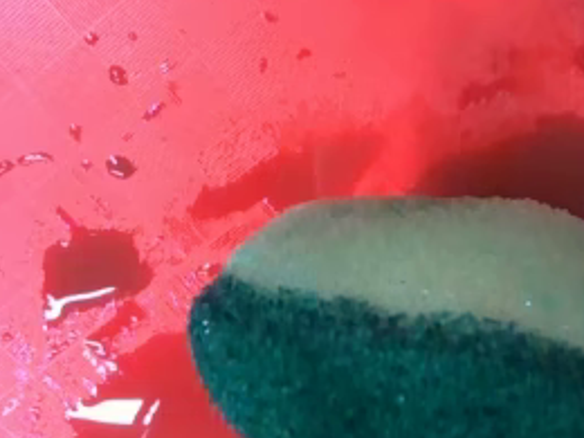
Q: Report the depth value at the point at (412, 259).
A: 7.5 centimetres
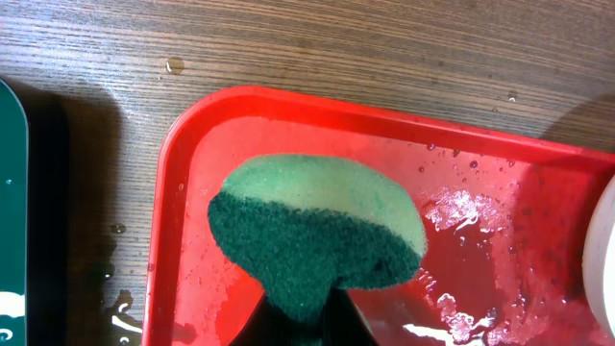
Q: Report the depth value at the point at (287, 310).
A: 7.2 centimetres
